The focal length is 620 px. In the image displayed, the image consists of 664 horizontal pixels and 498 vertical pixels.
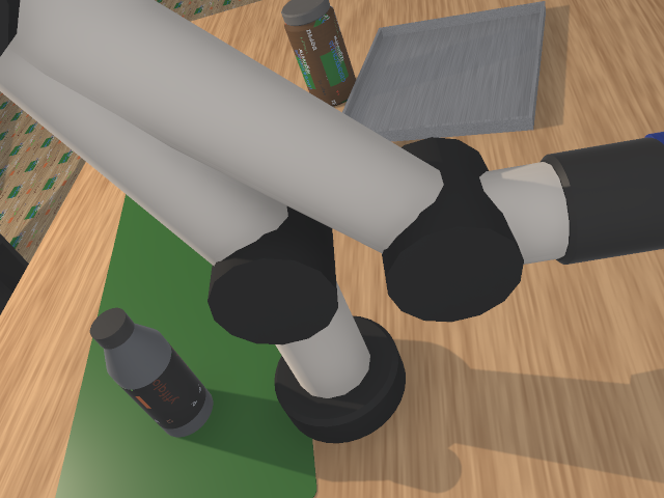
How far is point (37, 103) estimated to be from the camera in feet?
0.98

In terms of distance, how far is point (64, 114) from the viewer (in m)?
0.30

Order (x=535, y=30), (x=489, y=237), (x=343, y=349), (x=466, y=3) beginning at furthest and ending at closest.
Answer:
(x=466, y=3) > (x=535, y=30) > (x=343, y=349) > (x=489, y=237)

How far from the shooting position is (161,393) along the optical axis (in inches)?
19.75

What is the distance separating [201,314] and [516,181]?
15.14 inches

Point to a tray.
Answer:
[452,76]

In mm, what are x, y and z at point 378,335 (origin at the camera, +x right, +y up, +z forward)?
(38, -72, 511)

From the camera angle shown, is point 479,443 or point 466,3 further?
point 466,3

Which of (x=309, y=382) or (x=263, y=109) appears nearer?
(x=263, y=109)

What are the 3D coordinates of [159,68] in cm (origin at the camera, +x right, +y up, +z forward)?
(-8.1, 8.4, 29.0)

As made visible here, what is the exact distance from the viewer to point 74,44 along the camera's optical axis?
0.28 meters

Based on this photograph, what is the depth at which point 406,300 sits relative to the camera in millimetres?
375

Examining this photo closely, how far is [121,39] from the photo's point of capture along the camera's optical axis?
28.2 centimetres

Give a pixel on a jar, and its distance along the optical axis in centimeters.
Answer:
(320, 49), 79.1 centimeters

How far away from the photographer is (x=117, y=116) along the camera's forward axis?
0.31 meters

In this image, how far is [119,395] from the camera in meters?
0.60

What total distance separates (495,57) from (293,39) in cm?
26.6

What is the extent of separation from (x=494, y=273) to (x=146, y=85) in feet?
0.71

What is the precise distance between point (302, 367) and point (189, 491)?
0.15 m

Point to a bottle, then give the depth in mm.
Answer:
(151, 372), 487 mm
